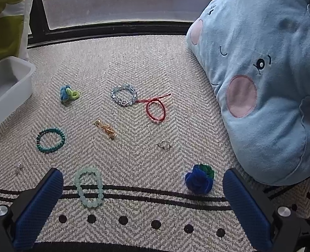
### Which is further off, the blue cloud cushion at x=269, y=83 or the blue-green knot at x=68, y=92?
The blue-green knot

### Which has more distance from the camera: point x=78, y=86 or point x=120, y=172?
Point x=78, y=86

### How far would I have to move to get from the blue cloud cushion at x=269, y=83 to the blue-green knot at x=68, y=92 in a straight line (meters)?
0.390 m

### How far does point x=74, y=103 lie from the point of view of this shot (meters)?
0.408 m

